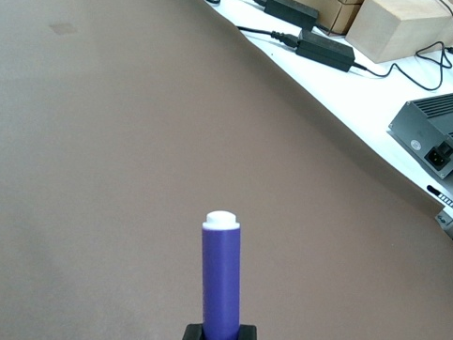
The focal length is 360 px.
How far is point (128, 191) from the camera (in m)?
0.343
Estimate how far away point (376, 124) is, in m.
0.571
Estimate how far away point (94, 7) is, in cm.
52.9
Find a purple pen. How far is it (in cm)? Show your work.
Position in the image: (220, 291)
Endpoints: (203, 321), (239, 321)
Span in the image = 239 - 203 = 36 px
True span ~ 1.5 cm
Depth = focal length * true span / span in the image = 360 * 1.5 / 36 = 15.0 cm
